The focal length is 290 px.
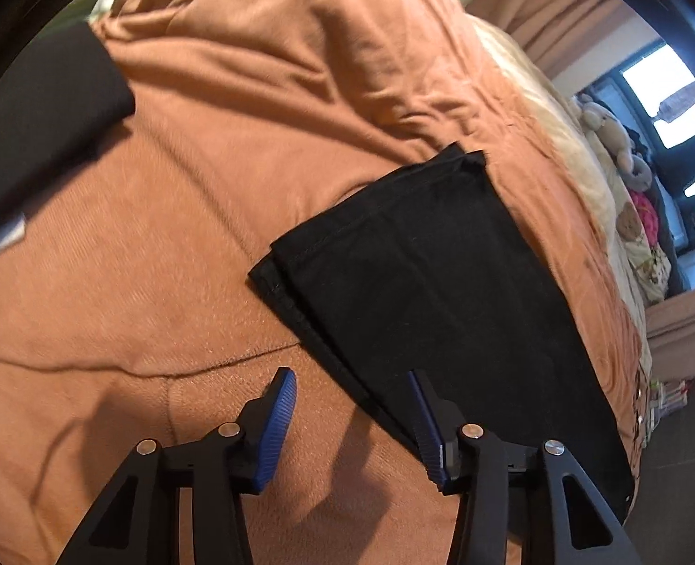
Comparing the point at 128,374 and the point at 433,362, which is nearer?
the point at 128,374

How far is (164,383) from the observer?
0.330 feet

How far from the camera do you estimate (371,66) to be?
0.635ft

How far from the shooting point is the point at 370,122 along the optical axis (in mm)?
227

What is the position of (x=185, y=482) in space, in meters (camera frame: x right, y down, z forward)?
(-0.046, 0.055, 0.058)

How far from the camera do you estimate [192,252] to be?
121 mm

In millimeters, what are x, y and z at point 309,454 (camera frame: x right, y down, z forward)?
(-17, 77, 114)

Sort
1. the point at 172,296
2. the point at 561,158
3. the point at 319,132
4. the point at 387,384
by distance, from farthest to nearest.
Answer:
the point at 561,158, the point at 319,132, the point at 387,384, the point at 172,296

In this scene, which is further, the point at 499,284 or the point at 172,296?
the point at 499,284

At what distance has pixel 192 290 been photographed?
0.380 feet

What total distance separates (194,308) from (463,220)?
192mm

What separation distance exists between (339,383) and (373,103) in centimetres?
22.2

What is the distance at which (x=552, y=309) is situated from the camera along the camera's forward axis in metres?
0.243

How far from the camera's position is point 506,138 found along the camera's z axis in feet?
1.240

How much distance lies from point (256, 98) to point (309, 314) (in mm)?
149

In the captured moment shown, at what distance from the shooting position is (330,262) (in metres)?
0.144

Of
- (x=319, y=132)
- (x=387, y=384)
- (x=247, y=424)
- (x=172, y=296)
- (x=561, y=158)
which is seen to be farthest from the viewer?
(x=561, y=158)

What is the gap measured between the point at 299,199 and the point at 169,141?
88mm

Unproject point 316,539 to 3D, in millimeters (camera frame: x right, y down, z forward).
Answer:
(-14, 117, 94)

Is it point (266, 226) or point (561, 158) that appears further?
point (561, 158)

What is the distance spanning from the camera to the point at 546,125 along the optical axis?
487 millimetres

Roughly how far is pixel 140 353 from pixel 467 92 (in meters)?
0.409

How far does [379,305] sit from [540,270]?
0.708 ft
